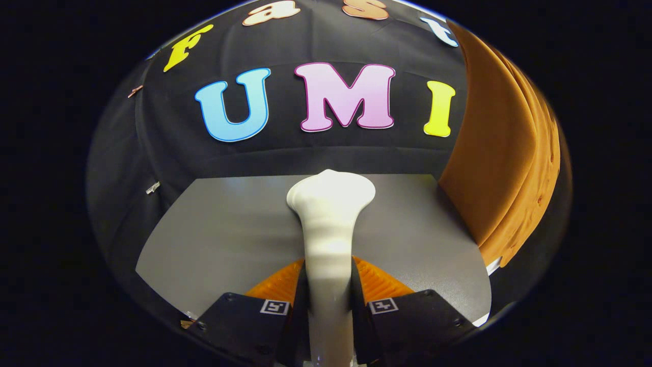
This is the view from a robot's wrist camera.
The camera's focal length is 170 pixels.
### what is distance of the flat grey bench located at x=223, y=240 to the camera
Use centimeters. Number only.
18.2

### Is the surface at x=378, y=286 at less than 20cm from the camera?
Yes

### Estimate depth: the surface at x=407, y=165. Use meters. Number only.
0.680

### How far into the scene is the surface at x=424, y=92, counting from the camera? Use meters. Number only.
0.460

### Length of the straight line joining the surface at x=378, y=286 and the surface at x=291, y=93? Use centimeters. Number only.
60.2

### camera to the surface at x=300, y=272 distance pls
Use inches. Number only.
4.6

